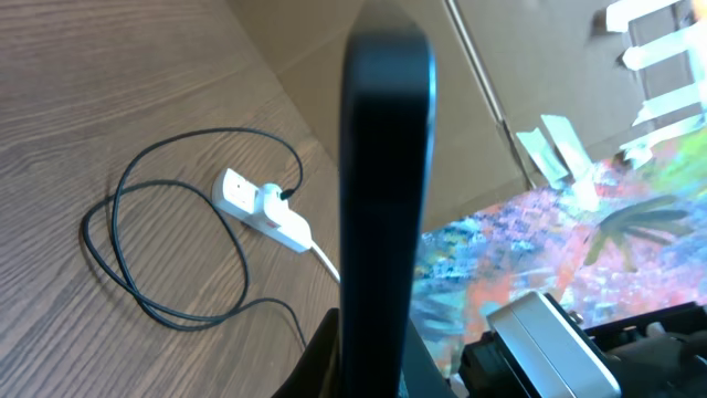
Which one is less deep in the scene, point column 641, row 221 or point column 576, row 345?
Point column 576, row 345.
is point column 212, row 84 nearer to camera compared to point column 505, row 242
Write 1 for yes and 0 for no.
1
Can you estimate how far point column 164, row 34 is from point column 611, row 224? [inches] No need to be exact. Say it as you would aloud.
Forty-six inches.
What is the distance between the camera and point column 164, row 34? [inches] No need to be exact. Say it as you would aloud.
Twenty-three inches.
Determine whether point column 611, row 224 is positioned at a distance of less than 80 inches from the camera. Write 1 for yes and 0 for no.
1
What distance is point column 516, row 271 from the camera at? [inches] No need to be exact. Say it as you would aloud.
Forty-five inches.
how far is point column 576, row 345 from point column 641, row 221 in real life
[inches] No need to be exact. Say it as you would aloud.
Forty-five inches.
